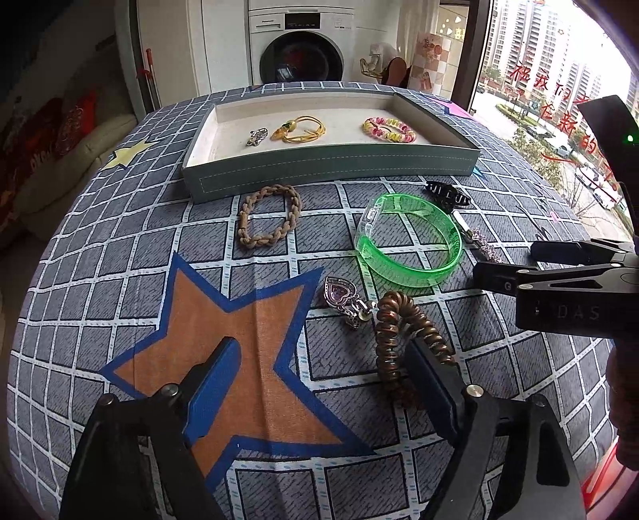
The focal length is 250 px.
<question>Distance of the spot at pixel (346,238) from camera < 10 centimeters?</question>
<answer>Nope.</answer>
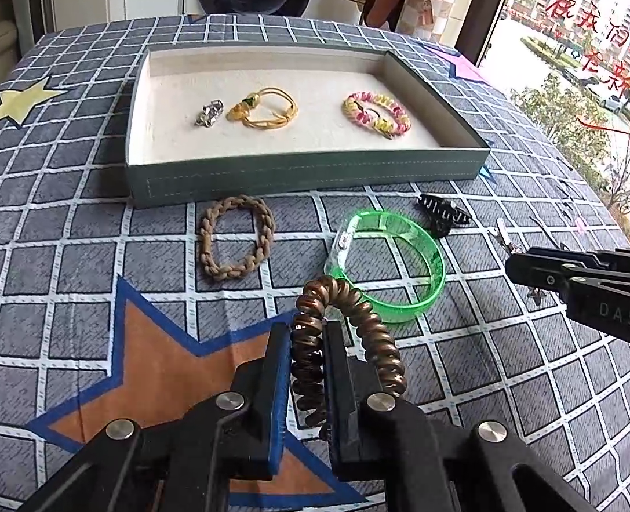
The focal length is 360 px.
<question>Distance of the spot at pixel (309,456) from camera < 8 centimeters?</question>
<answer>Nope.</answer>
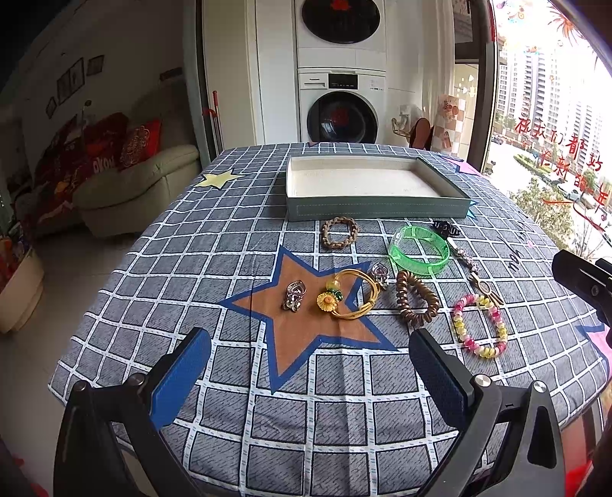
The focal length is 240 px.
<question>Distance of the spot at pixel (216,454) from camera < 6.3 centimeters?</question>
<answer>Nope.</answer>
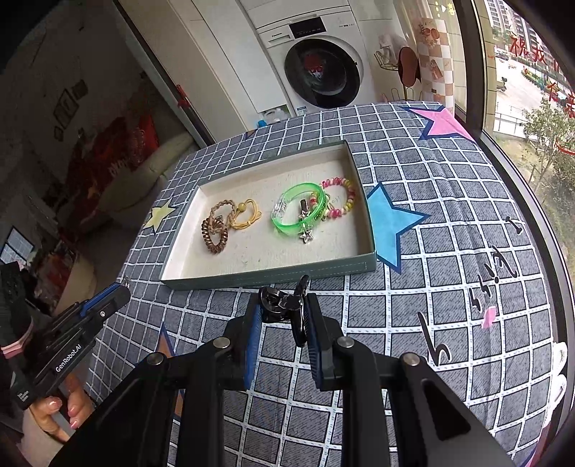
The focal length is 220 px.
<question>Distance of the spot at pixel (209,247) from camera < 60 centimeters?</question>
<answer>Yep.</answer>
